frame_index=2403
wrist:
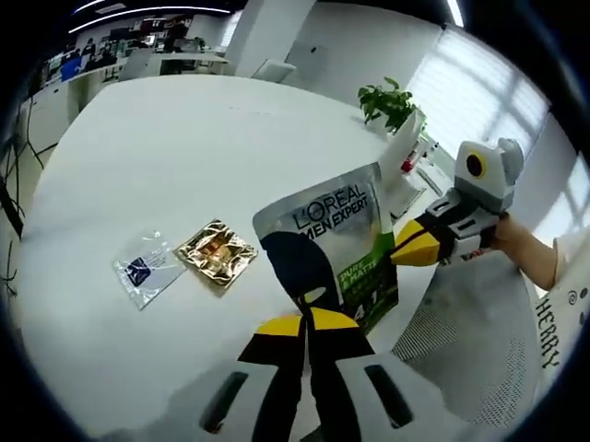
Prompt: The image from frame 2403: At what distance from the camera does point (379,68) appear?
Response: 186.3 centimeters

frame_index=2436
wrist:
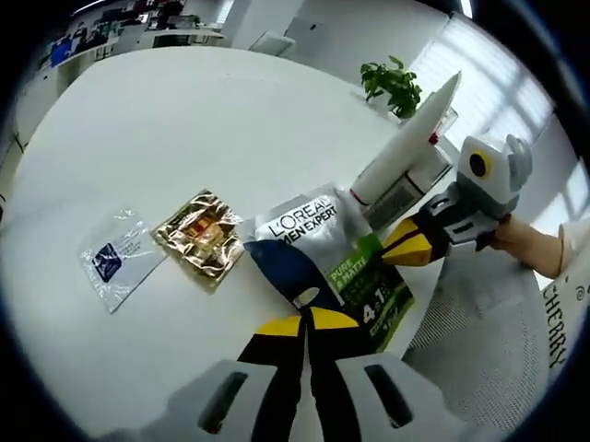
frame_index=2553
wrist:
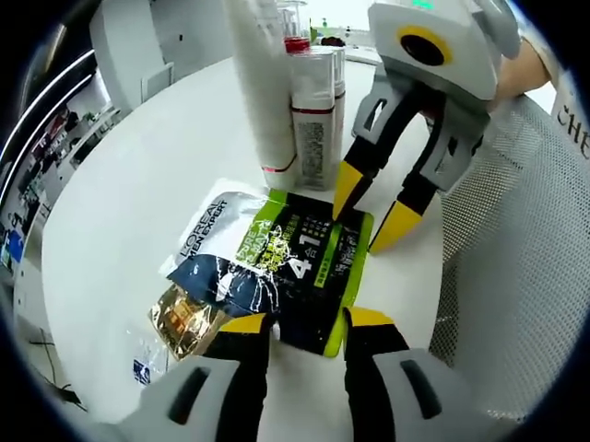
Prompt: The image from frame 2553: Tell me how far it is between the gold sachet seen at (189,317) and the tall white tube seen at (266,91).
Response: 16.8 centimeters

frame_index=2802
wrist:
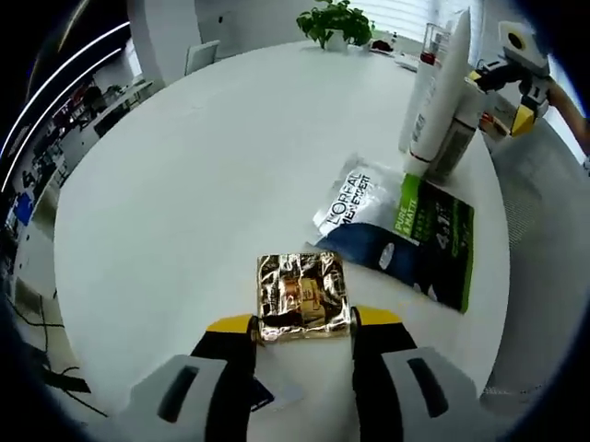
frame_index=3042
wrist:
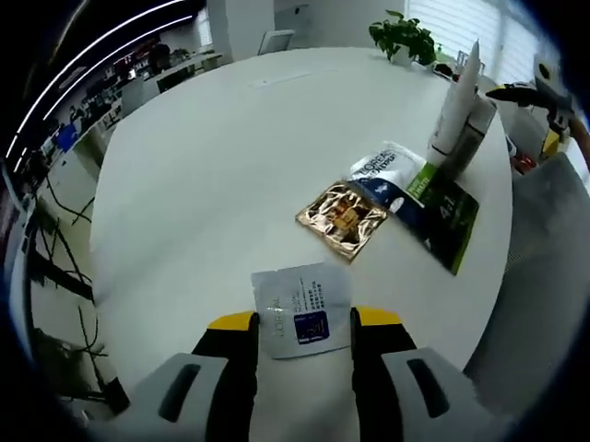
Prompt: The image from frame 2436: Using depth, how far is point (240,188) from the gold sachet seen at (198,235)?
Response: 6.2 centimeters

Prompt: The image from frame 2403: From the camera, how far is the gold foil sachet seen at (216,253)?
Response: 17.6 centimeters

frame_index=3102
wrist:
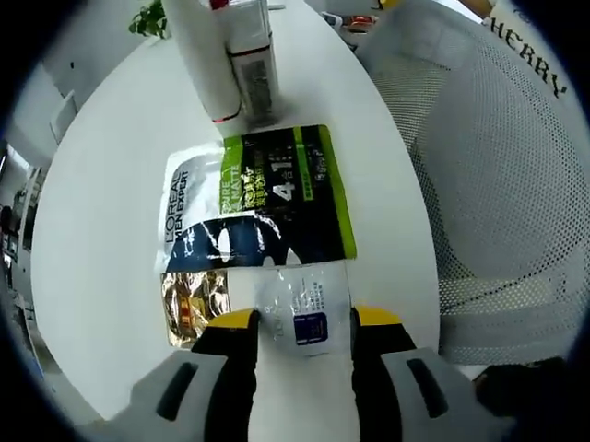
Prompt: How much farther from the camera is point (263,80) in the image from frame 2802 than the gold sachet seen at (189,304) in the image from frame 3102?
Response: 25.3 centimeters

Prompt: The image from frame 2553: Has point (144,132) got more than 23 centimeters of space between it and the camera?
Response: Yes

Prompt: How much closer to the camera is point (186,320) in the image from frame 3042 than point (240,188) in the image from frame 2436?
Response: 4.6 centimeters

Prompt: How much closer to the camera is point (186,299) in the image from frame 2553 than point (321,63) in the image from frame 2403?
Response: 219.6 centimeters

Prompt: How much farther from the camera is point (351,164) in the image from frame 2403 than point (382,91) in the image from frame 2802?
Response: 12.7 centimeters

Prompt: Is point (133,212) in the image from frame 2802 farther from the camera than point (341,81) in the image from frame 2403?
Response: No

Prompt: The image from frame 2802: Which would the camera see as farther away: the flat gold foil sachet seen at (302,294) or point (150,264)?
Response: Point (150,264)

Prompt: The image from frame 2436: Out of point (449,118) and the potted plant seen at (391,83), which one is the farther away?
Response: The potted plant seen at (391,83)

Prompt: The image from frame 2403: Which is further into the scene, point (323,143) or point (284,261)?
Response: Point (323,143)

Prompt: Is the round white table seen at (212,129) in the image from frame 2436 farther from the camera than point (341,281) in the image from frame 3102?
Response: Yes

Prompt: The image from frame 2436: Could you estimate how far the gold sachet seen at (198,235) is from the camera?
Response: 13.0 centimeters

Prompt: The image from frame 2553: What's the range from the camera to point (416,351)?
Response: 5.5 centimeters

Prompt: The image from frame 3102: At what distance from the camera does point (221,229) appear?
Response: 13.6 centimeters

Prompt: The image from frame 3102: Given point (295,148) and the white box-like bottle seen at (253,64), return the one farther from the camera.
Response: Point (295,148)

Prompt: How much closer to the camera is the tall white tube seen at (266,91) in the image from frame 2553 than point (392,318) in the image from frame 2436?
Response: 5.2 centimeters

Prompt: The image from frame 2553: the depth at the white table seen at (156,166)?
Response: 23.6 centimeters

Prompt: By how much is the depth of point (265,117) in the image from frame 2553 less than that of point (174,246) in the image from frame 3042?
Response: 5.0 centimeters

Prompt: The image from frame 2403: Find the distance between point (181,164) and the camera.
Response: 23.3 centimeters

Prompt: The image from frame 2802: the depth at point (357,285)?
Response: 12.9 centimeters

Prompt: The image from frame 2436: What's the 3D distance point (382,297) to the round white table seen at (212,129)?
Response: 26.1 centimeters

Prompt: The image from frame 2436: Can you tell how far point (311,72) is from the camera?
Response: 78.9 centimeters

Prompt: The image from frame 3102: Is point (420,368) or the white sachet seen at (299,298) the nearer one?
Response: Point (420,368)

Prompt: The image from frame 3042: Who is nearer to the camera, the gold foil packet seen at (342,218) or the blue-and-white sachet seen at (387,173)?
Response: The gold foil packet

